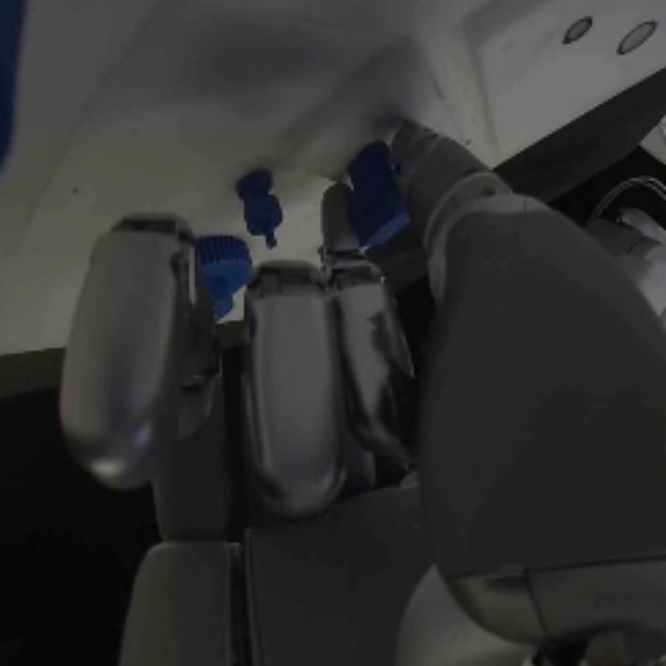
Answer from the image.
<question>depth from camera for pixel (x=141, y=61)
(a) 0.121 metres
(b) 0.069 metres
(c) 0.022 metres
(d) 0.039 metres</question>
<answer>(b)</answer>
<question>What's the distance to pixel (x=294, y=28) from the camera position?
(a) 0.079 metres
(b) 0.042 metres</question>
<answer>(a)</answer>
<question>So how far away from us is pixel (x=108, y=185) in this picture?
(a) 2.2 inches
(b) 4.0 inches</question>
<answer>(b)</answer>
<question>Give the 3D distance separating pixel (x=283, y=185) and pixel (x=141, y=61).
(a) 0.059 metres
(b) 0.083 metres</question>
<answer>(b)</answer>
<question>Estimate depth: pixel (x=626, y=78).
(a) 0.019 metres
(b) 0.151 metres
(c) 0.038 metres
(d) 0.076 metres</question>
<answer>(b)</answer>
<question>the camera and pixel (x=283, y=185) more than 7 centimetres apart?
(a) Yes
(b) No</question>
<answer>(a)</answer>
